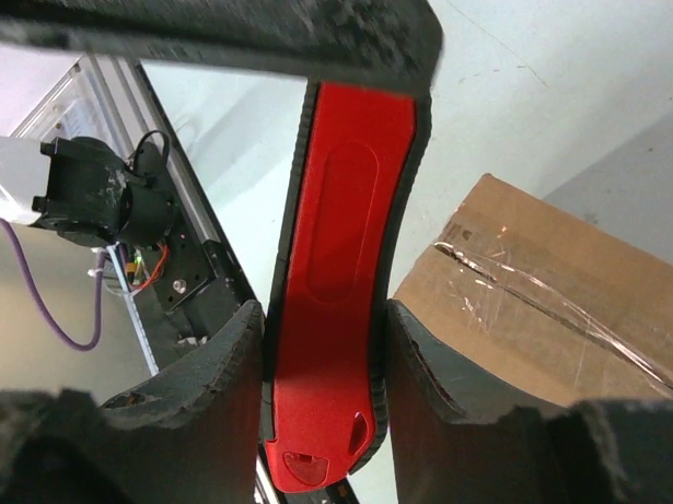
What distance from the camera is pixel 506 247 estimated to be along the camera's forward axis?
24.2 cm

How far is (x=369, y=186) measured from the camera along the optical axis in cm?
11.8

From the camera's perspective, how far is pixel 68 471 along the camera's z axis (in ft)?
0.131

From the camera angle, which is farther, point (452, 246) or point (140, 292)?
point (140, 292)

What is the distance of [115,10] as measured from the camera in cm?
7.2

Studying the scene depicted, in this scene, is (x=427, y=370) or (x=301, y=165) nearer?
(x=427, y=370)

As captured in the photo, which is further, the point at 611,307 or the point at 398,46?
the point at 611,307

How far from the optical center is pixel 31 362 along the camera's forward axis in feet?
1.912

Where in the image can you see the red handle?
(339, 250)

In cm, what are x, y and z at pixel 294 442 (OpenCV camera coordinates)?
(-1.2, 5.6, 13.7)

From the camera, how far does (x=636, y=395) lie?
207mm

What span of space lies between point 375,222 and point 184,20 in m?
0.064

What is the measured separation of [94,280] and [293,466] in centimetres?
50.3

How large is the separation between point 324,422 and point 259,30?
0.342 feet

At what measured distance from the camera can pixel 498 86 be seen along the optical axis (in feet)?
1.273

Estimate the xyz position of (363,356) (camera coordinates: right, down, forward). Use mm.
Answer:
(7, 29, 130)

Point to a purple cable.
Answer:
[47, 314]

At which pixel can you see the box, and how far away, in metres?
(614,305), 0.219 metres

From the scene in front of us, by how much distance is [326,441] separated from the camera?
0.137 meters

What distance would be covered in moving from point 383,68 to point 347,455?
0.353 feet
